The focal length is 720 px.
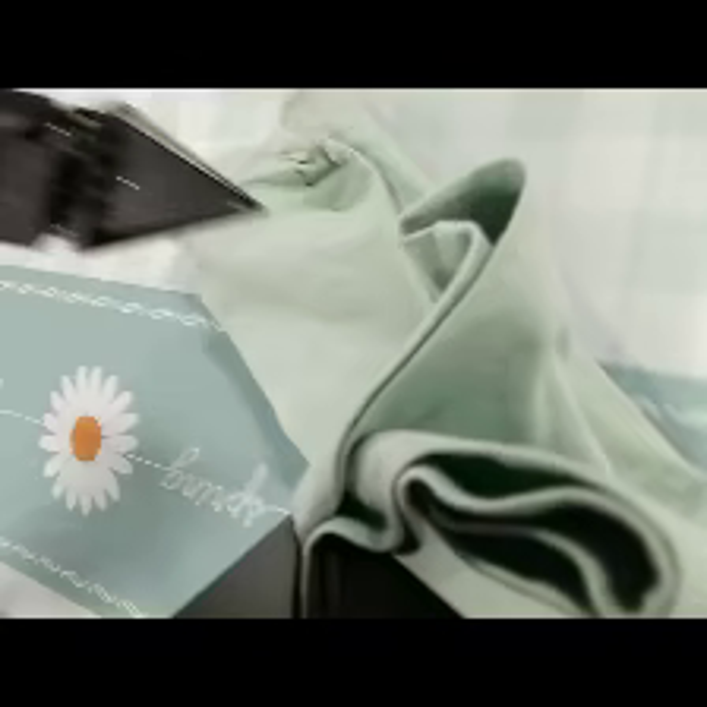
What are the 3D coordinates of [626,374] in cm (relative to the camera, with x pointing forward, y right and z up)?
(37.6, 16.6, 1.0)

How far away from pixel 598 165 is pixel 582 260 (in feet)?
0.170

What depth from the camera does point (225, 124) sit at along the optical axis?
549mm

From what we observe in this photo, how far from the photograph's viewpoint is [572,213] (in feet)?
1.305

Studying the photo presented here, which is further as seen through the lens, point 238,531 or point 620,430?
point 238,531

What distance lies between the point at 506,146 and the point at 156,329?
29.5cm

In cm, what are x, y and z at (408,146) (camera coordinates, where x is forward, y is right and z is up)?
(45.8, 6.4, 15.6)

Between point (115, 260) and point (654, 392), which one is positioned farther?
point (115, 260)

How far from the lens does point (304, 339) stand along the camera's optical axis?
1.559 ft

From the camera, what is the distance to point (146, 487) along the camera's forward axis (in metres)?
0.564

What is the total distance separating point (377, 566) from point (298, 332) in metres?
0.334

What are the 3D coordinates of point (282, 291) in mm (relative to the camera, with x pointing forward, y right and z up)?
(481, -16, 67)

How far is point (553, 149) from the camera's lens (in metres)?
0.407

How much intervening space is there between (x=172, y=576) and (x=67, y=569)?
119 millimetres

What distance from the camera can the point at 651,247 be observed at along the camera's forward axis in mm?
375

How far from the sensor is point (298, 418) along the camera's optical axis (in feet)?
1.549

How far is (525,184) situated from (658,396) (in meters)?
0.139

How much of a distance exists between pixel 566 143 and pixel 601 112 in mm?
23

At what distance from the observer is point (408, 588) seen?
0.471ft

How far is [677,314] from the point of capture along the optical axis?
14.43 inches
